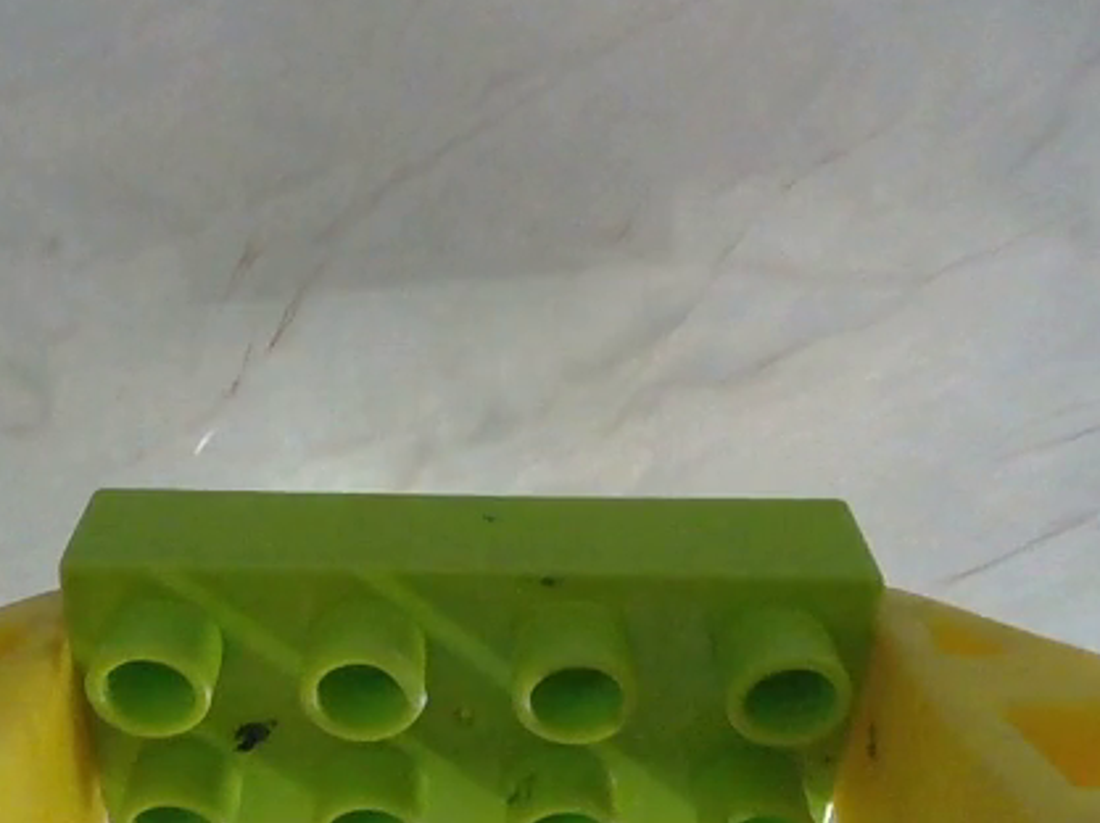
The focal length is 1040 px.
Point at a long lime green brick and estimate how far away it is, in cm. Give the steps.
Location: (365, 673)
Edges: (84, 678), (856, 690)
Size in the image = sqrt((856 - 84)^2 + (690 - 678)^2) = 772 px
Physical size: about 5.9 cm
Depth = focal length * physical size / size in the image = 1040 * 5.9 / 772 = 7.9 cm
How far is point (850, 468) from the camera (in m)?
0.153
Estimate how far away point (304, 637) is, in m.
0.082
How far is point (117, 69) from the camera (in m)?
0.128
